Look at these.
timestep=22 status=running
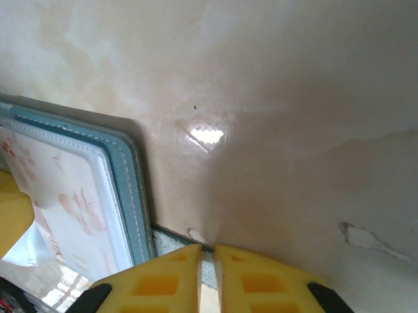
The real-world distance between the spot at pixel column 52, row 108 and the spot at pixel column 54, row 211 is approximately 0.050 m.
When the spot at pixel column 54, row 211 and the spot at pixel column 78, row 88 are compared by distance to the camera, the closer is the spot at pixel column 78, row 88.
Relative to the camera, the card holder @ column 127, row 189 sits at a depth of 0.083 m.
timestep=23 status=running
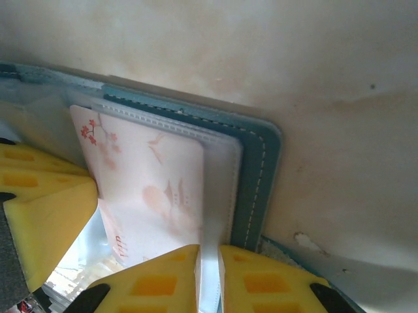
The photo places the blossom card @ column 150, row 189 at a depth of 0.093 m.
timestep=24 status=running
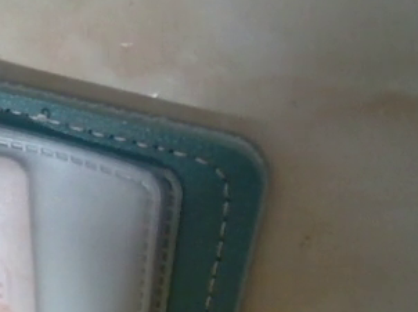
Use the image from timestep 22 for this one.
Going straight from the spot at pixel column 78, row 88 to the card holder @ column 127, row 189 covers 0.035 m.
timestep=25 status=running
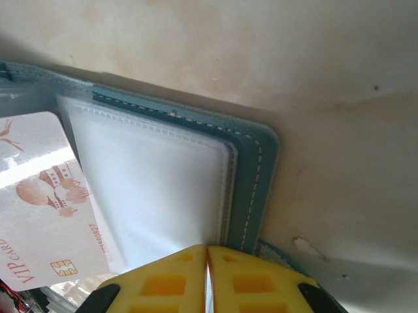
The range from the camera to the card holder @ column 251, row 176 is 0.068 m.
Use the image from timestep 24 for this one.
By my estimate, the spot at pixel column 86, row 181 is 0.068 m from the camera.
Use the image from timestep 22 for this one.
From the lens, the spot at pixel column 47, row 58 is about 0.079 m away.
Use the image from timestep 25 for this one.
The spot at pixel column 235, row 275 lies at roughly 0.069 m from the camera.
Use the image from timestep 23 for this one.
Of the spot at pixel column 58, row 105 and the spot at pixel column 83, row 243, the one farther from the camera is the spot at pixel column 83, row 243.
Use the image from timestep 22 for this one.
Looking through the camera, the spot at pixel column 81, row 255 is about 0.129 m away.
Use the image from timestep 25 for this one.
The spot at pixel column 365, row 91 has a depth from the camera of 0.049 m.
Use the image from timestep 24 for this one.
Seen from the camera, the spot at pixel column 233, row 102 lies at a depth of 0.063 m.
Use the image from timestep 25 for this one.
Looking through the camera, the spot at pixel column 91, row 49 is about 0.075 m away.
